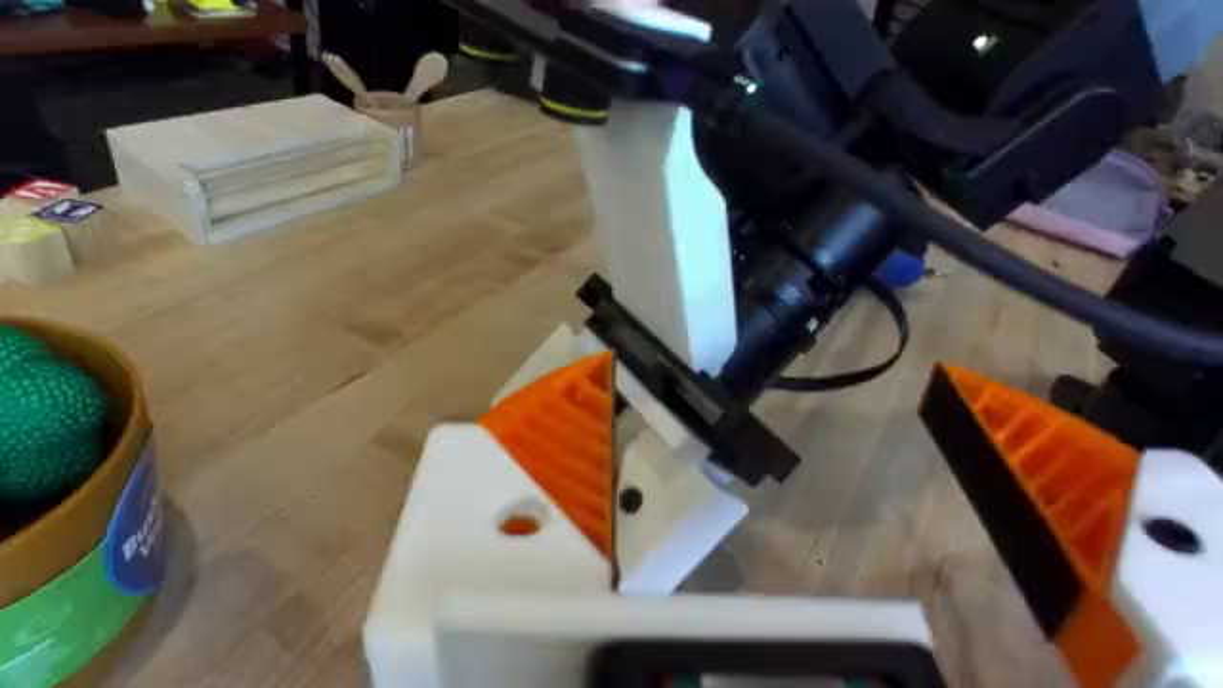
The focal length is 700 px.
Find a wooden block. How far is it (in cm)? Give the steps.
Position in the image: (35, 257)
Edge pixels: (37, 218), (37, 283)
Size in the image = 283 - 218 = 65 px
Physical size ≈ 4.3 cm
Depth = focal length · physical size / size in the image = 700 · 4.3 / 65 = 46.3 cm
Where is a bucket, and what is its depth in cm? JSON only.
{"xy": [83, 564], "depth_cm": 22.7}
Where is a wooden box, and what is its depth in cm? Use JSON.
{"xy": [239, 169], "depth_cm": 53.7}
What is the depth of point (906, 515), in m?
0.403
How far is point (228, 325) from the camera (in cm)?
45.5
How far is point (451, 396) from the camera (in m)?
0.430
